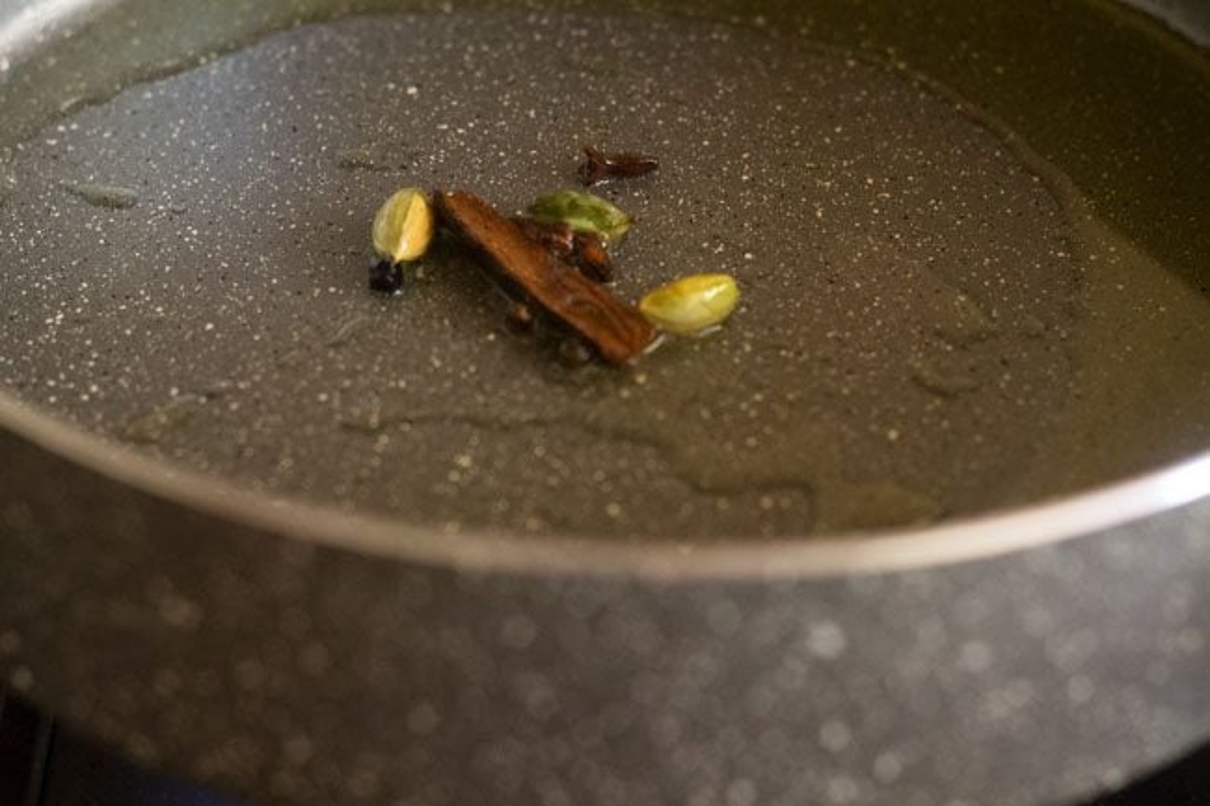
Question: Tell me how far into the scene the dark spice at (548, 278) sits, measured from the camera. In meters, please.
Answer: Roughly 0.308m.

